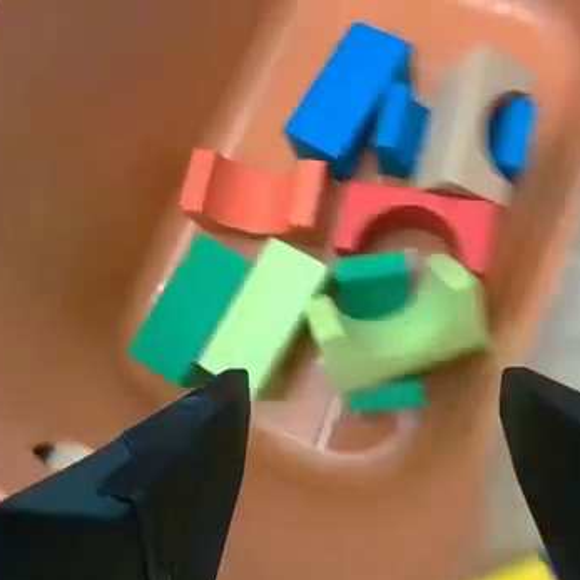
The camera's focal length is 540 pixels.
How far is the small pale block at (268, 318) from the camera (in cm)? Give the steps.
Actual size ≈ 3.0 cm
Edge pixels: (234, 299), (295, 334)
Size in the image = √((295 − 234)² + (334 − 299)²) = 70 px
Distance from the camera = focal length × actual size / size in the image = 540 × 3.0 / 70 = 23.1 cm
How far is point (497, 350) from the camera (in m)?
0.165
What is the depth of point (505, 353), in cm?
15.3
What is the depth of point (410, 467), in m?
0.211
